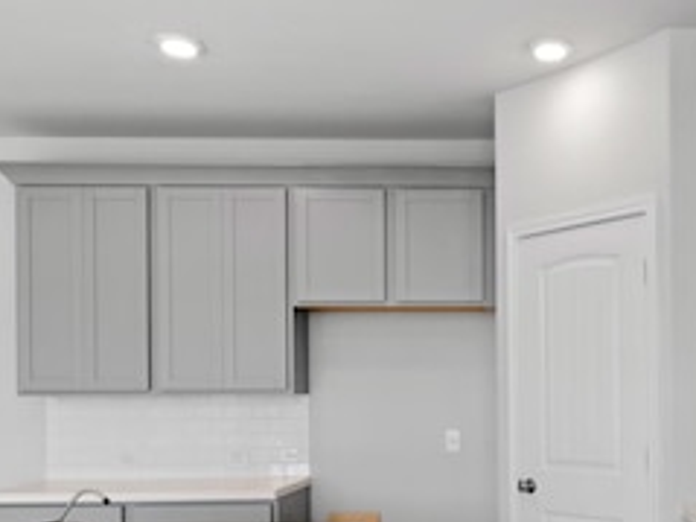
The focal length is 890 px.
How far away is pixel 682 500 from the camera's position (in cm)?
294

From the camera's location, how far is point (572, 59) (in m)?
3.56

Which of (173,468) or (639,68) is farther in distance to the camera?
(173,468)

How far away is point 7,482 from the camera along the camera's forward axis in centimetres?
498

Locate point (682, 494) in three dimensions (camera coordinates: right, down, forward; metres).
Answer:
(1.18, 0.82, 2.95)

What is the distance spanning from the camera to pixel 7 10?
11.9ft

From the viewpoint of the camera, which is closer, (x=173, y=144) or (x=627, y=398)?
(x=627, y=398)

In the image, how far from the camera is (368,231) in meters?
4.48

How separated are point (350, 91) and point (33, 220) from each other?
170 centimetres

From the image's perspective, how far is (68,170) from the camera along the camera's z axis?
4824 millimetres

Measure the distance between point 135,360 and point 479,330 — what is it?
1.66 m

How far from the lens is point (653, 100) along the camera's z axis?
324cm

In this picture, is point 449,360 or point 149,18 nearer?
point 149,18

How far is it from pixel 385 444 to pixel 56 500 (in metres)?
1.49

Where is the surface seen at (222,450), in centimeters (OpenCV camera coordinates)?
(-61, 99, 480)

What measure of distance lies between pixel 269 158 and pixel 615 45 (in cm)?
213

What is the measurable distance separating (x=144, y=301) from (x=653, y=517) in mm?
2703

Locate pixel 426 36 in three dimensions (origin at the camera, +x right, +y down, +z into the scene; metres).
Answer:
(0.32, -0.82, 3.49)

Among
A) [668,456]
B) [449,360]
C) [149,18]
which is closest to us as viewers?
[668,456]

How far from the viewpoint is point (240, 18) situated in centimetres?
351

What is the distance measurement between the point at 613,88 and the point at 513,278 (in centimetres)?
86

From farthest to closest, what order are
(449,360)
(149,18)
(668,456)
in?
(449,360)
(149,18)
(668,456)

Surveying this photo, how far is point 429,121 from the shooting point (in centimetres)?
449
